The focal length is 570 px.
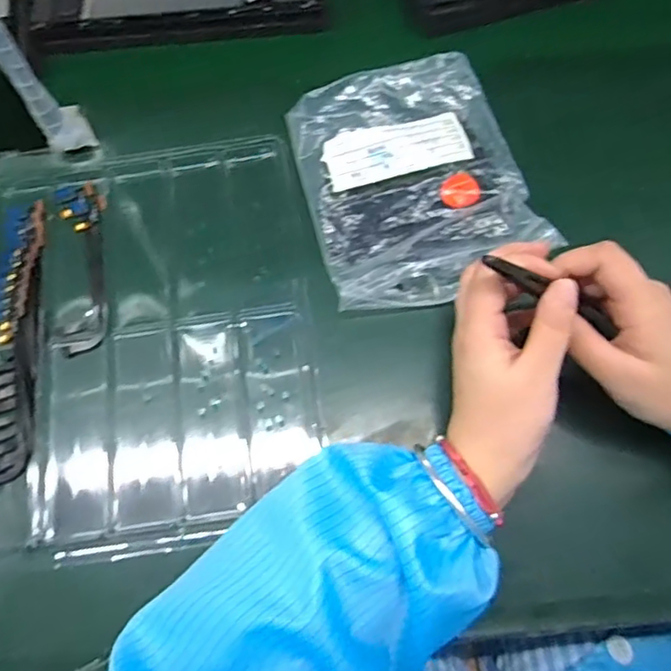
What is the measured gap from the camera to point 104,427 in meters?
0.361

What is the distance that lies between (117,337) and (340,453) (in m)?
0.173

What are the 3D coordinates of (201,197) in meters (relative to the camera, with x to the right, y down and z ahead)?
(-0.097, -0.100, 0.408)

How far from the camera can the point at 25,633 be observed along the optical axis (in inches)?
12.97

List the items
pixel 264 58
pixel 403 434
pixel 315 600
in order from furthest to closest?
pixel 264 58
pixel 403 434
pixel 315 600

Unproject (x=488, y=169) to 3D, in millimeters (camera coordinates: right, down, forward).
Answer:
(106, -115, 389)

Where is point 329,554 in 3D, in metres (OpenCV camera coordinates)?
(-0.003, 0.102, 0.274)

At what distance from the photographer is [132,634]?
10.84 inches

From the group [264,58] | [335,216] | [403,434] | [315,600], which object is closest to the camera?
[315,600]

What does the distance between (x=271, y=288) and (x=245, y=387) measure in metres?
0.069

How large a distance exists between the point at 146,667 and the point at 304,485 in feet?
0.341

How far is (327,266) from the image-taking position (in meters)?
0.381

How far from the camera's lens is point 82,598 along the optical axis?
0.333 m

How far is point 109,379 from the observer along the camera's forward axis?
36.8 centimetres

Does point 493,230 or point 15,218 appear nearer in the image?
point 493,230

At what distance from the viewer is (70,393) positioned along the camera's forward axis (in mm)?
362

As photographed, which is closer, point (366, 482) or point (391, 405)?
point (366, 482)

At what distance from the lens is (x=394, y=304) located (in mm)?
369

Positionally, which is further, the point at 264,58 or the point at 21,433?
the point at 264,58

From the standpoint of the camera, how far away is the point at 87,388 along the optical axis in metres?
0.364

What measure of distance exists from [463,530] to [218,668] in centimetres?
12.6

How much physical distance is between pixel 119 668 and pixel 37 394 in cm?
17.5

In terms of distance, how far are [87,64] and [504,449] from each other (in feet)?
1.454
